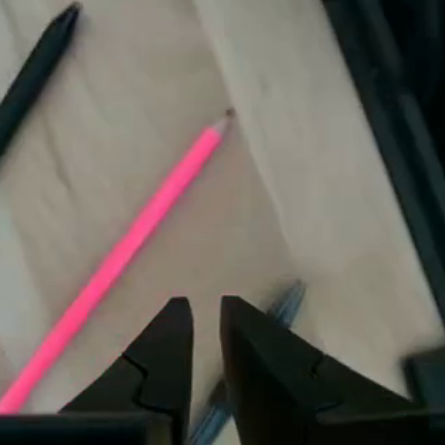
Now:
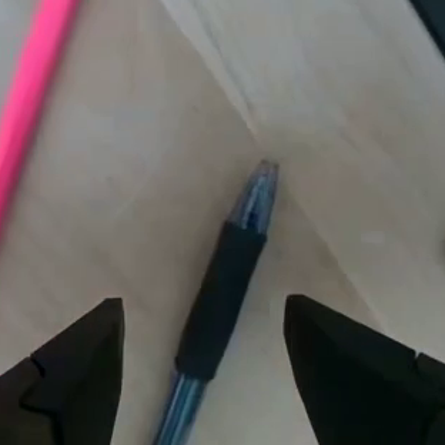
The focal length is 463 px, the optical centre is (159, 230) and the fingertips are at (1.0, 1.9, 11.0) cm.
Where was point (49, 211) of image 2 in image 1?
[149, 281]
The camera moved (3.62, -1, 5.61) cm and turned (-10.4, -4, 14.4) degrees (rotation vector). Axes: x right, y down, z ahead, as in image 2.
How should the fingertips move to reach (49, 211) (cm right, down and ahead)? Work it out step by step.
Match in image 1: (149, 281)
Lens distortion: small
With the camera's turn undone = (149, 281) rotated by (10.4, 4, -14.4) degrees = (184, 194)
Parallax in x = 184 - 49 = 135 px
Pixels from centre = 184 - 159 = 25 px
Depth = (focal length · move right - pixels from centre · move ahead) / parallax = (463 · 3.62 - 25 · 5.61) / 135 = (1676.06 - 140.25) / 135 = 1535.81 / 135 = 11.4 cm
Right of the camera = (x - centre x) · depth / focal length = (49 - 159) · 11.4 / 463 = -2.7 cm
Down from the camera = (y - centre y) · depth / focal length = (211 - 230) · 11.4 / 463 = -0.5 cm
From the fingertips = (right, down, depth) - fingertips = (-2.7, -0.5, 11.4) - (1.0, 1.9, 11.0) = (-3.7, -2.4, 0.4) cm
If I closed now, would that point be between the fingertips? no
